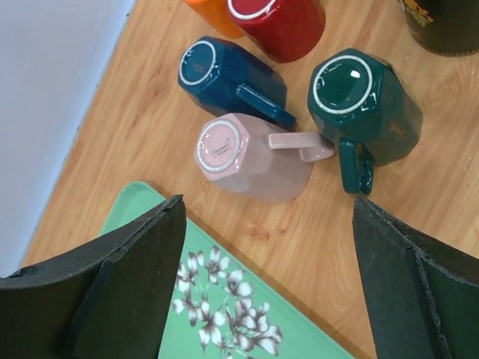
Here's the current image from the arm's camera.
Suppose the teal mug near [367, 114] gets flicked horizontally so it crosses the whole picture before leaving. Does it go left or right? Left
A horizontal line sweeps down the photo from the top edge. Which of the red mug near [276, 10] or the teal mug near [367, 114] does it touch first? The red mug
Sweeping a sheet leftward across the whole view, which ends up covered last: the teal mug near [367, 114] or the pink mug near [253, 158]? The pink mug
